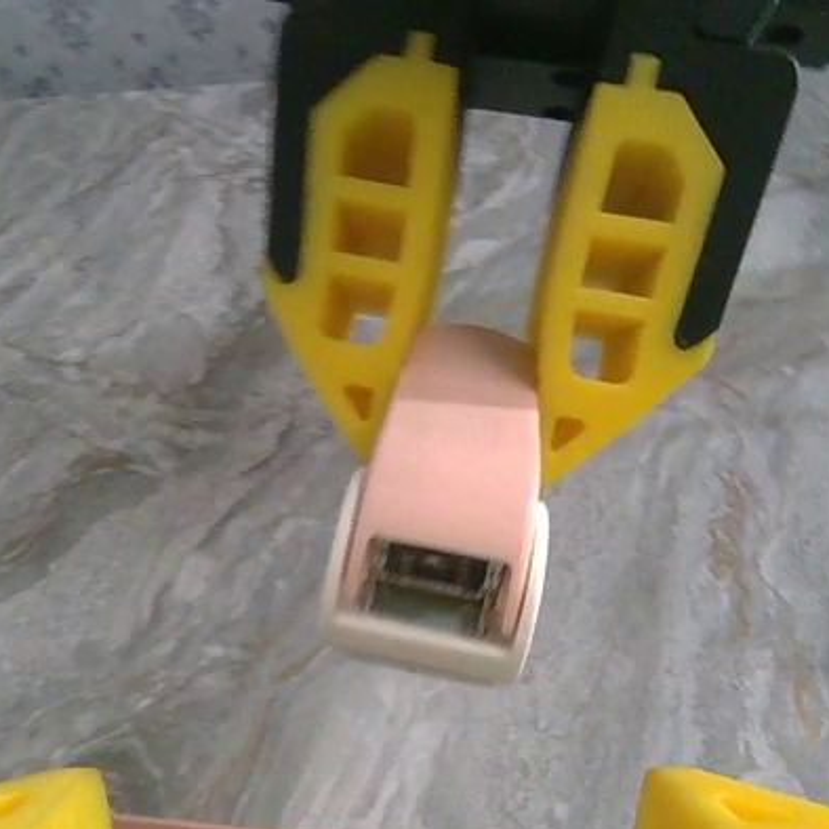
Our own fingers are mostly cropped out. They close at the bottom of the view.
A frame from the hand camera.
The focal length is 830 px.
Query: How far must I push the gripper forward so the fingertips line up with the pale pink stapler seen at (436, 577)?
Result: 2.2 cm more.
